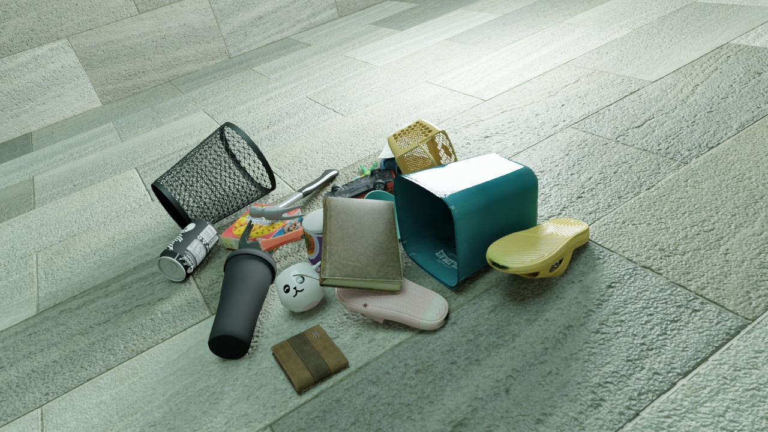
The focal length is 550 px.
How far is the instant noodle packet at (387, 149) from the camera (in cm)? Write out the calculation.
Edges: (406, 123), (385, 158)
Real span parallel to the image plane ~ 11.0 cm
Span in pixels = sqrt((406 - 385)**2 + (158 - 123)**2) = 41 px
Distance from the camera = focal length * real span / span in pixels = 550 * 11.0 / 41 = 147.6 cm
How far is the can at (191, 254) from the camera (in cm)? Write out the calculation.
Edges: (211, 224), (164, 275)
Real span parallel to the image plane ~ 16.1 cm
Span in pixels = sqrt((211 - 164)**2 + (275 - 224)**2) = 69 px
Distance from the camera = focal length * real span / span in pixels = 550 * 16.1 / 69 = 128.3 cm
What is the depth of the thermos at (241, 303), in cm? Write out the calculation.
Edges: (256, 249), (220, 357)
Real span parallel to the image plane ~ 22.0 cm
Span in pixels = sqrt((256 - 220)**2 + (357 - 249)**2) = 114 px
Distance from the camera = focal length * real span / span in pixels = 550 * 22.0 / 114 = 106.1 cm
